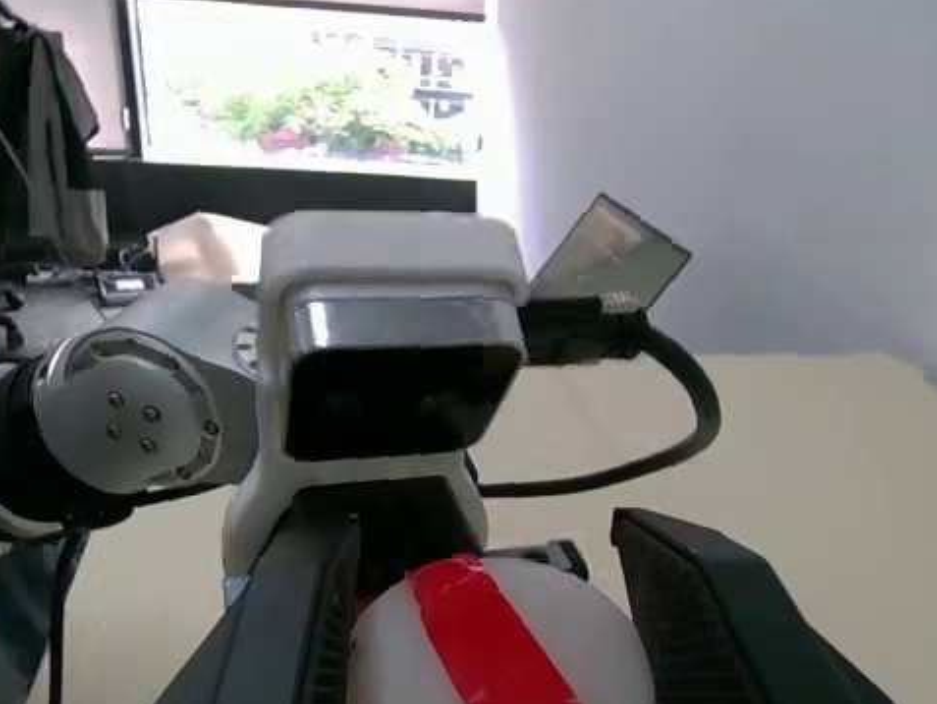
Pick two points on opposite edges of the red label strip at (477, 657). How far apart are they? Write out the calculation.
Real span ≈ 1.0 cm
Edges: (448, 677), (525, 626)
Apparent span = √((525 − 448)² + (677 − 626)²) = 92 px
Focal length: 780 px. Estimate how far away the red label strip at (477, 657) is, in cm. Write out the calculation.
Depth = focal length × real span ÷ apparent span = 780 × 1.0 ÷ 92 = 8.5 cm
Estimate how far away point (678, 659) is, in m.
0.078
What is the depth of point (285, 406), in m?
0.125
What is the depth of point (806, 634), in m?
0.070
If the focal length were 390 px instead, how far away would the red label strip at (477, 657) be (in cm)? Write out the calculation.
Depth = focal length × real span ÷ apparent span = 390 × 1.0 ÷ 92 = 4.2 cm
